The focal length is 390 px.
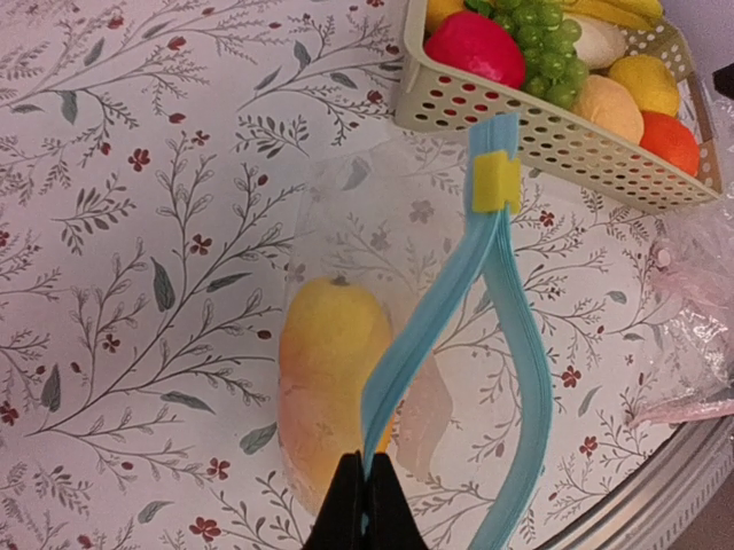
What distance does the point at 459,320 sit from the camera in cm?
25.2

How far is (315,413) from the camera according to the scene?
14.5 cm

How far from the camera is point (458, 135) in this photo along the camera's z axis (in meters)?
0.26

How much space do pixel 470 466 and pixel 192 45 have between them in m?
0.37

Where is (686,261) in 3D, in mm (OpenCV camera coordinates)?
(322, -8, 299)

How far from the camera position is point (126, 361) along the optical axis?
0.21m

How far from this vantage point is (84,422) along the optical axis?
196mm

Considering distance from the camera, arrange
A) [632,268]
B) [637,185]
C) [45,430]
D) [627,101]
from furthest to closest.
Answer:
1. [632,268]
2. [637,185]
3. [627,101]
4. [45,430]

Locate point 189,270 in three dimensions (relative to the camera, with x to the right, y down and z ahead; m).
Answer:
(-0.108, 0.001, 0.227)

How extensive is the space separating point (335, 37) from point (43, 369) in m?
0.33

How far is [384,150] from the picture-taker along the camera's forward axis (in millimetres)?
263

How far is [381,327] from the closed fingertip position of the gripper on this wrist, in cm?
6.5

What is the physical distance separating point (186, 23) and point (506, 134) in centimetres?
29.8

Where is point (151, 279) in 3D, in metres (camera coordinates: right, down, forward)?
(-0.133, 0.006, 0.221)

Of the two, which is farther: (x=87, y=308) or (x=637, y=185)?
(x=637, y=185)

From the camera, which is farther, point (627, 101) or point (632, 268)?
point (632, 268)

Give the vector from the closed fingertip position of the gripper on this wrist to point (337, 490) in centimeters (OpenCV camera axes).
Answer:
(-0.6, -0.5, -2.1)

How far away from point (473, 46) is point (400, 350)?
0.20 metres

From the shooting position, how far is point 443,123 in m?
0.25

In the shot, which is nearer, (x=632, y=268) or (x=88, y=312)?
(x=88, y=312)

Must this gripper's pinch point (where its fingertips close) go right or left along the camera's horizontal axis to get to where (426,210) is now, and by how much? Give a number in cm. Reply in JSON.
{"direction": "right", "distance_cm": 4.2}

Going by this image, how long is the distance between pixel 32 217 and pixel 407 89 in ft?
0.90

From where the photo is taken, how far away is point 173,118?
0.789 feet

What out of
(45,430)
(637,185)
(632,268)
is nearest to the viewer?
(45,430)

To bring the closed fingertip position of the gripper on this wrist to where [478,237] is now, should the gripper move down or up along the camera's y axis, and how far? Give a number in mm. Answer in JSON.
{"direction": "up", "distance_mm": 59}

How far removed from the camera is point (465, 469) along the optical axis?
0.23m

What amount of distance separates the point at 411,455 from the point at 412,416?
2.7 centimetres
